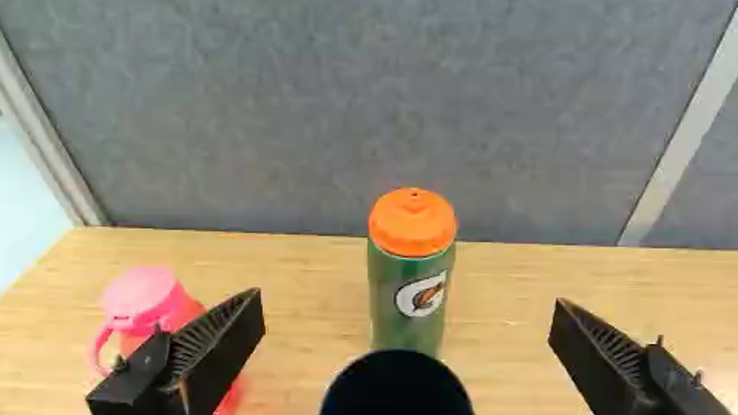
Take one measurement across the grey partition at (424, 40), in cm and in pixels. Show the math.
Real size ~ 80.8 cm
Opposite edges: (10, 40), (717, 40)
Size in the image = 717 - 10 = 707 px
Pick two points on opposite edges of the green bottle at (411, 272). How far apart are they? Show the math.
Real size ~ 6.9 cm
Opposite edges: (368, 272), (451, 272)
Size in the image = 451 - 368 = 83 px
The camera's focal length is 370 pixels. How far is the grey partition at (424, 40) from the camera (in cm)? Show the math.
Distance from the camera = focal length * real size / size in the image = 370 * 80.8 / 707 = 42.3 cm
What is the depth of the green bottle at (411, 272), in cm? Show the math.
Distance from the camera = focal length * real size / size in the image = 370 * 6.9 / 83 = 30.8 cm
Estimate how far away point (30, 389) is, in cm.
36.9
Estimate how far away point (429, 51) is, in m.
0.419
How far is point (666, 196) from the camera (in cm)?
53.5
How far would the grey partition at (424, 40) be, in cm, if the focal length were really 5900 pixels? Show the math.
Distance from the camera = focal length * real size / size in the image = 5900 * 80.8 / 707 = 674.3 cm
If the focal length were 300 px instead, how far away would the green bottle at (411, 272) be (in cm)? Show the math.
Distance from the camera = focal length * real size / size in the image = 300 * 6.9 / 83 = 24.9 cm
